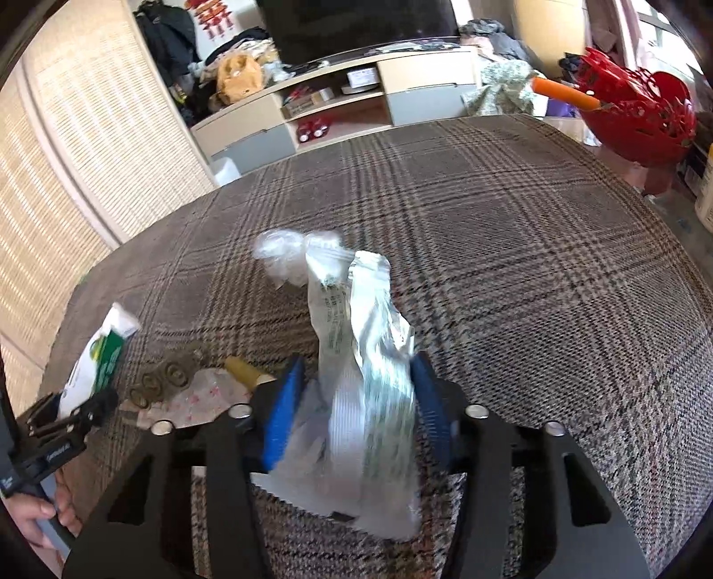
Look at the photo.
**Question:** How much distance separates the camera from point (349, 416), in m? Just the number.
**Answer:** 0.089

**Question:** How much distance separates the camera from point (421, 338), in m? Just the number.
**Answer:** 0.133

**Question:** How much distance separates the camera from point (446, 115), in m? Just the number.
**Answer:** 1.084

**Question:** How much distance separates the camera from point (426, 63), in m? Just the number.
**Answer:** 0.878

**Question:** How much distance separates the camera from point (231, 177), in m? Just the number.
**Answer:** 1.059

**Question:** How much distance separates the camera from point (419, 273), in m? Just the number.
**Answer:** 0.159

